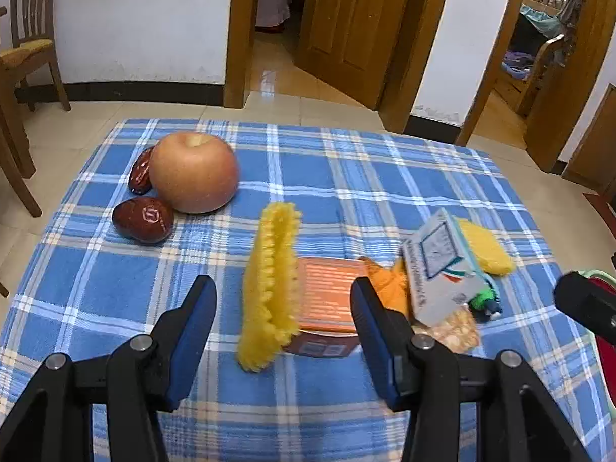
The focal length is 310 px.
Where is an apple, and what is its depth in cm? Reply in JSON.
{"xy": [194, 168], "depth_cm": 22.5}
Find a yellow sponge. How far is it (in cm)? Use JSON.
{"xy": [493, 259], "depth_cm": 22.7}
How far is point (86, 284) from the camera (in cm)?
19.2
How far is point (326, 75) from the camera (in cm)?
199.3
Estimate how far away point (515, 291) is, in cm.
23.3
